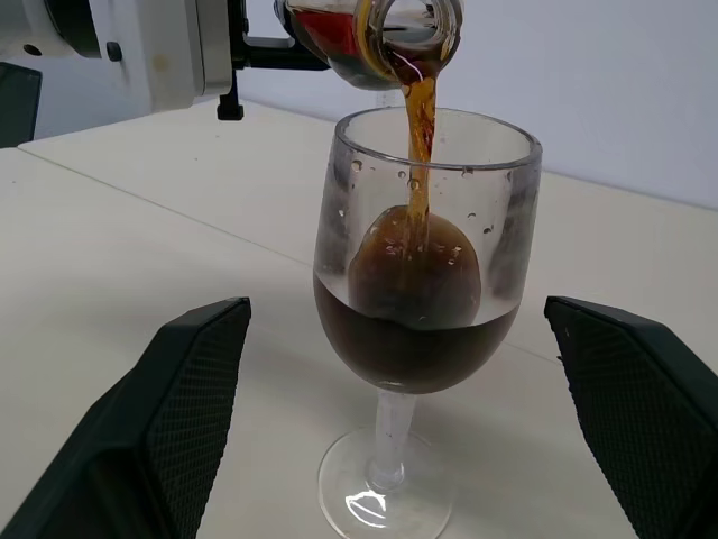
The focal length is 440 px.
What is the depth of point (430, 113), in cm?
14.1
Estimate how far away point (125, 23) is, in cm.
12.4
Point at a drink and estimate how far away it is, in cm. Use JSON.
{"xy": [408, 337], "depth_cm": 13.5}
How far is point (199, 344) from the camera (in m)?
0.072
